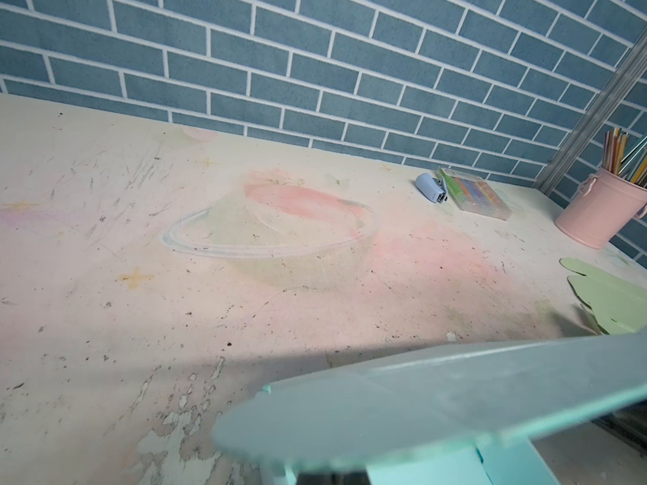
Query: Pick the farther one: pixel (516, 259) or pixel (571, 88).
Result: Depth comparison of pixel (516, 259) and pixel (571, 88): the farther is pixel (571, 88).
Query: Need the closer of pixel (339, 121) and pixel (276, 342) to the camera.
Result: Between pixel (339, 121) and pixel (276, 342), the one that comes first in depth is pixel (276, 342).
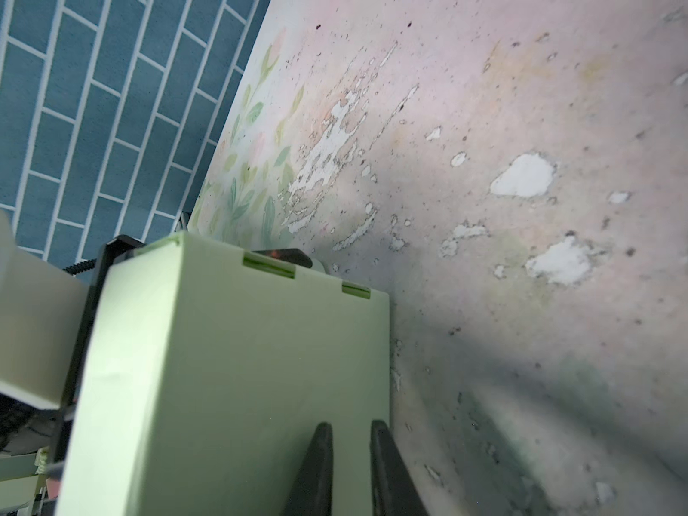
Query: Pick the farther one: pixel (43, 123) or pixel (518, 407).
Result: Depth comparison of pixel (43, 123) and pixel (518, 407): the farther is pixel (43, 123).
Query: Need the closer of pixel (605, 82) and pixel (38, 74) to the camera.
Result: Between pixel (605, 82) and pixel (38, 74), the one that comes first in depth is pixel (605, 82).
